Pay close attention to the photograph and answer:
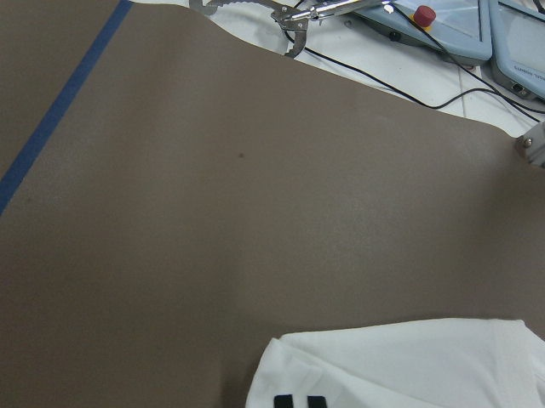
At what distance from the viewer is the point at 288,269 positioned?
0.797ft

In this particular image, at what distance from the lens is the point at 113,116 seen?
262mm

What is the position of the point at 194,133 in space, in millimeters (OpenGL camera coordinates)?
(-54, 50, -273)

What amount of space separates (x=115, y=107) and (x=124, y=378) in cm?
17.1

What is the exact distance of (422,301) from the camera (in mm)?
258

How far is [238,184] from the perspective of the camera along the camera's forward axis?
0.864 feet

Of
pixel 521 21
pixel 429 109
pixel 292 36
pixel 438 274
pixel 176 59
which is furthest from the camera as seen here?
pixel 521 21

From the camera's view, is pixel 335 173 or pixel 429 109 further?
pixel 429 109

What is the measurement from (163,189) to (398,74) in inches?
17.00

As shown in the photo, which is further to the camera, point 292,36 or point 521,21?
point 521,21

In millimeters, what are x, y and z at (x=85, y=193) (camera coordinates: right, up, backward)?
(-109, 8, -231)

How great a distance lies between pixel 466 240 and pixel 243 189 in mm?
171

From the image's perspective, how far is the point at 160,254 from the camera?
0.739ft

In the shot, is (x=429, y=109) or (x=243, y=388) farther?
(x=429, y=109)

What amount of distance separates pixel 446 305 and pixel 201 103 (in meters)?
0.220

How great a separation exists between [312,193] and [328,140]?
0.173ft

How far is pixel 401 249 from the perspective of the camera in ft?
0.899

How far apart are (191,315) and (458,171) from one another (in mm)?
247

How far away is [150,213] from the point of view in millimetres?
236

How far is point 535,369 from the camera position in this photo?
25.6cm

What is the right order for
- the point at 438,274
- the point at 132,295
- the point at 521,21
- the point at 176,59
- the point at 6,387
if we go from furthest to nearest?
the point at 521,21 > the point at 176,59 > the point at 438,274 > the point at 132,295 > the point at 6,387

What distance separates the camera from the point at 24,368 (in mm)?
181

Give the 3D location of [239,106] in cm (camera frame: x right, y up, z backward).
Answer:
(-2.5, 7.5, -29.8)
